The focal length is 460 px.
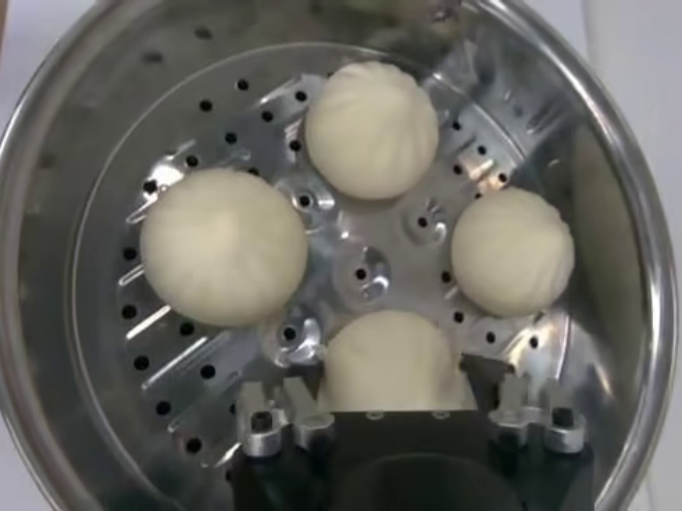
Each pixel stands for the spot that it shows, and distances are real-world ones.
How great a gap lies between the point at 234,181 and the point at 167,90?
0.241ft

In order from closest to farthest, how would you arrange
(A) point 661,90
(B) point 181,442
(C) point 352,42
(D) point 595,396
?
(B) point 181,442 < (D) point 595,396 < (C) point 352,42 < (A) point 661,90

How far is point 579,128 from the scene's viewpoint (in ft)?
0.83

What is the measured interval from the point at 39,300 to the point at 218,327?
3.05 inches

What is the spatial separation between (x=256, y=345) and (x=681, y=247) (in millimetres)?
482

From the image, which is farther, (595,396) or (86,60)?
(595,396)

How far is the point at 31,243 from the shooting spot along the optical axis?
0.572 ft

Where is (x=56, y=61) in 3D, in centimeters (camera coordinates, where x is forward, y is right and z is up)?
(17.3, -10.2, 7.0)

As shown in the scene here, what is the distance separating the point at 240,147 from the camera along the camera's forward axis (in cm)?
25.7

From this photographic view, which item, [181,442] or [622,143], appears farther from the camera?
[622,143]

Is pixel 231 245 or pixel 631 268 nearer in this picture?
pixel 231 245

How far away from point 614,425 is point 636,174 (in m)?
0.14

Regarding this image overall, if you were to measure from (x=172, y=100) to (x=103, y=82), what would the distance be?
0.164 feet

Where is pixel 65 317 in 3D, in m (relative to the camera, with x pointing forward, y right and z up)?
(0.205, -0.118, -0.027)

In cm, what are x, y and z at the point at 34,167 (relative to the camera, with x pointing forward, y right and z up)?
(17.2, -11.0, 3.1)

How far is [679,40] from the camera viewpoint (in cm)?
45.2

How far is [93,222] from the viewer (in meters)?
0.23

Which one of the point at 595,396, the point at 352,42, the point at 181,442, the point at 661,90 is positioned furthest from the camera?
the point at 661,90

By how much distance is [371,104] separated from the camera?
0.23 meters

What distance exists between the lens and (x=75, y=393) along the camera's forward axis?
0.20 metres

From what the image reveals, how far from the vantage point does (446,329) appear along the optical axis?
26.2 centimetres

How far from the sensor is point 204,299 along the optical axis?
20.4 centimetres

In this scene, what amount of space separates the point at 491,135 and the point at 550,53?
0.194ft
